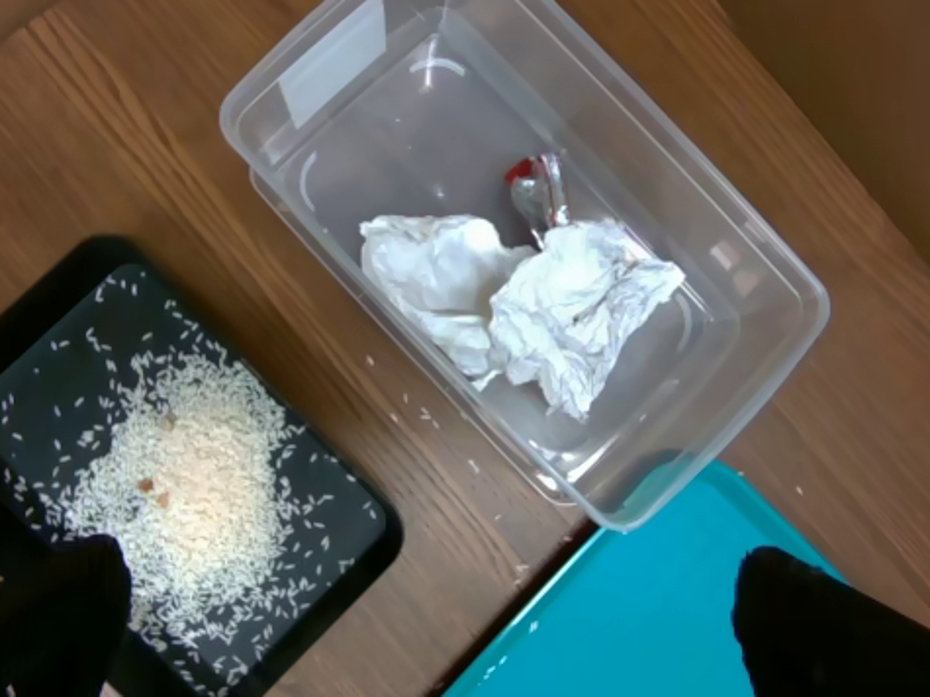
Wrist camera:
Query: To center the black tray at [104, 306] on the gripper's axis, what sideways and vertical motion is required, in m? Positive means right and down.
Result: [-0.216, 0.086]
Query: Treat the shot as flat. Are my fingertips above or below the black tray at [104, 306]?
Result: below
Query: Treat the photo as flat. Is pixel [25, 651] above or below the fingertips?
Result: below
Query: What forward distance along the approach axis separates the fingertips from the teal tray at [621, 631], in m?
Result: 0.230
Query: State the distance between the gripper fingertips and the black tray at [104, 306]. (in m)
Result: 0.388
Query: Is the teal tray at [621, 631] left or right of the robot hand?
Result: right
